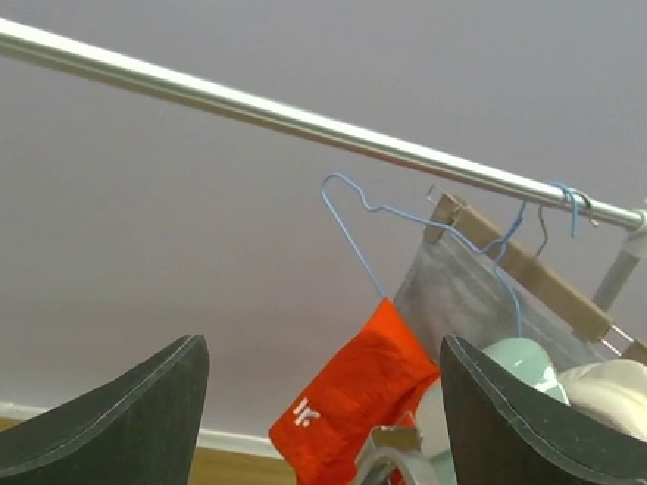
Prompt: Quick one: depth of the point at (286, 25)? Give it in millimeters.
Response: Roughly 617 mm

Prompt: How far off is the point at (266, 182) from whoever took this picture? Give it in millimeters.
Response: Roughly 703 mm

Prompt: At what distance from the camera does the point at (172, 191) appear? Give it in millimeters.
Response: Roughly 691 mm

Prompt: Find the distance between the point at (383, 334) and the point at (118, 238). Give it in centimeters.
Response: Roughly 34.4 cm

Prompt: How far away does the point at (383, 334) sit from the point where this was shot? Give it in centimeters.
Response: Roughly 60.8 cm

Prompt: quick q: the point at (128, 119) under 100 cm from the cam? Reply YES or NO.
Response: YES

